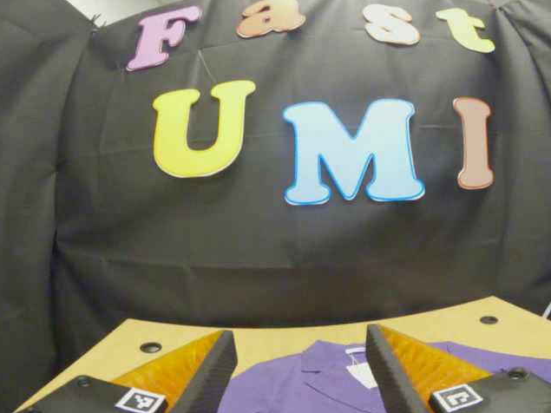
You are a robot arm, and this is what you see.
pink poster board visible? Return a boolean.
false
In the actual world, the spot at (141, 117) is how far from the spot at (116, 199)?
13.0 inches
Where in the image do you see a wooden table, and how far from the camera (in inches)?
(265, 339), 25.9 inches
